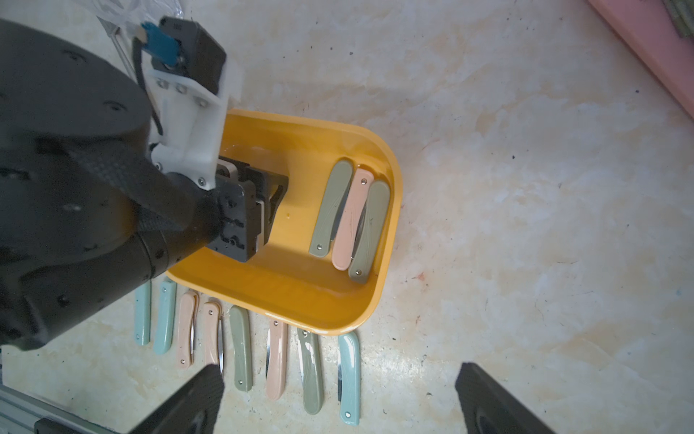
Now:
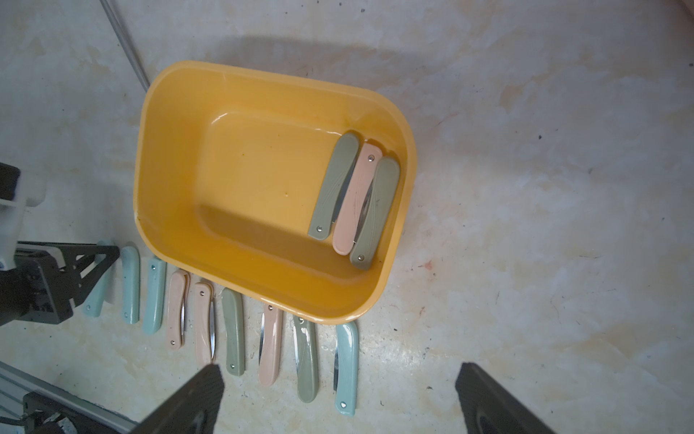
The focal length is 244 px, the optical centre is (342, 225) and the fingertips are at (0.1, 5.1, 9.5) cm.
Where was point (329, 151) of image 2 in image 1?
[326, 176]
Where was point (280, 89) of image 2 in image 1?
[280, 126]
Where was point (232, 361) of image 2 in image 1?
[240, 377]
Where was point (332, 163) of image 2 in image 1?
[329, 187]
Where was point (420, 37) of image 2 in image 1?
[402, 74]
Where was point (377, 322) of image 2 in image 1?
[376, 332]
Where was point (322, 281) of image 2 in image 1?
[324, 295]
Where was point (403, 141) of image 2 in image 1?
[390, 166]
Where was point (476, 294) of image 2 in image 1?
[467, 301]
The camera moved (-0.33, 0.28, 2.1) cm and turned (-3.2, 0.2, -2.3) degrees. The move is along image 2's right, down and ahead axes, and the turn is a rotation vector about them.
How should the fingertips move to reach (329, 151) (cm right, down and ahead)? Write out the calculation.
In image 1: (326, 176)
Lens distortion: small, but non-square pixels can throw off triangulation
Depth ≈ 23.9 cm
Right of the camera ≈ -1.3 cm
Down from the camera ≈ -6.8 cm
From the fingertips = (right, down, depth) - fingertips = (-1.3, -6.8, 23.9) - (0.1, 5.1, 9.5) = (-1.4, -11.9, 14.4) cm
Would the fingertips close on that exact spot? no
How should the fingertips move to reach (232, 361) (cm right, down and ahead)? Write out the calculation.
In image 1: (240, 377)
Lens distortion: small
Corrected for the turn = (240, 377) rotated by (3.2, -0.2, 2.3) degrees = (237, 355)
Parallax in y = 355 - 361 = -6 px, too small to triangulate
Depth ≈ 28.2 cm
Right of the camera ≈ -12.7 cm
Down from the camera ≈ 14.6 cm
From the fingertips = (right, down, depth) - fingertips = (-12.7, 14.6, 28.2) - (0.1, 5.1, 9.5) = (-12.8, 9.5, 18.7) cm
Would the fingertips close on that exact spot? no
